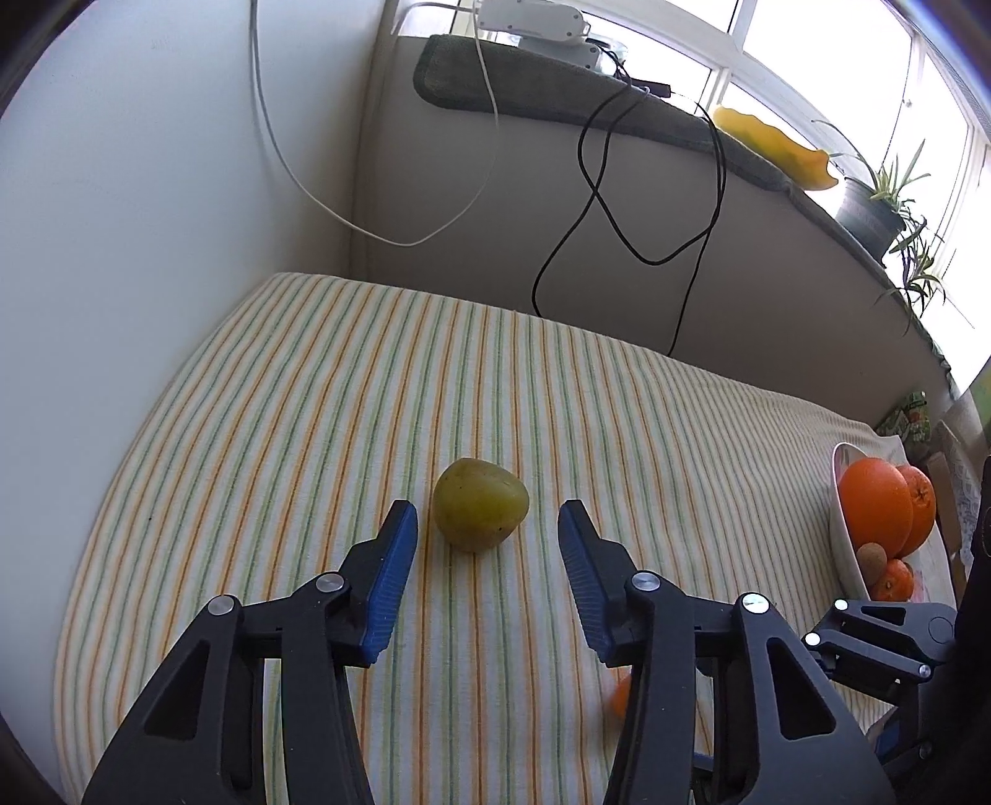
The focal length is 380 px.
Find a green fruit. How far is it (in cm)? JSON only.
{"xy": [480, 511], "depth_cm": 12.0}
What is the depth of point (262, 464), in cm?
13.2
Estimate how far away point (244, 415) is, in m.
0.14
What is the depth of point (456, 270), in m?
0.41
